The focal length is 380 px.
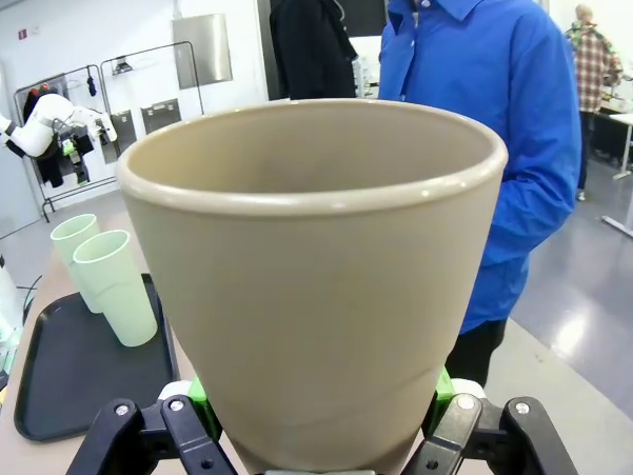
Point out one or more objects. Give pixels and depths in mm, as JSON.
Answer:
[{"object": "cup", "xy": [314, 285], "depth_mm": 56}]

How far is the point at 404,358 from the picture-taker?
69 mm

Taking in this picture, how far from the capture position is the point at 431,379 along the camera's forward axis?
8.3 cm

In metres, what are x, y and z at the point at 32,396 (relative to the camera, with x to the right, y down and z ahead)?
(-0.417, 0.230, 0.413)

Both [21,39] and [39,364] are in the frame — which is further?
[21,39]

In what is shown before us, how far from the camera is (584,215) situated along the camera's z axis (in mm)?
2611

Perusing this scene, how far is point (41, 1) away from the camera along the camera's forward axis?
2.616 meters

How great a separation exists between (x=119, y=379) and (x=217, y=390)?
1.543 feet

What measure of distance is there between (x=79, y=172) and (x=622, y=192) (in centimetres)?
422.1

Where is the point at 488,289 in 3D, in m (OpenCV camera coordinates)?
(0.285, 0.085, 0.587)

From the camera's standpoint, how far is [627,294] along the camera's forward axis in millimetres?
1722

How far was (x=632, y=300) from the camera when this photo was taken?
166.5 centimetres

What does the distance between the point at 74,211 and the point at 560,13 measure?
645.1 cm

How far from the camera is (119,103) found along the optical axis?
3.508 m

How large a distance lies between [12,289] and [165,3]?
370.8cm

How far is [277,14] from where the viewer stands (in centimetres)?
211.7

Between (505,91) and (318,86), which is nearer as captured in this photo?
(505,91)

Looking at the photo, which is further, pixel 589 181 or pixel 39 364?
pixel 589 181
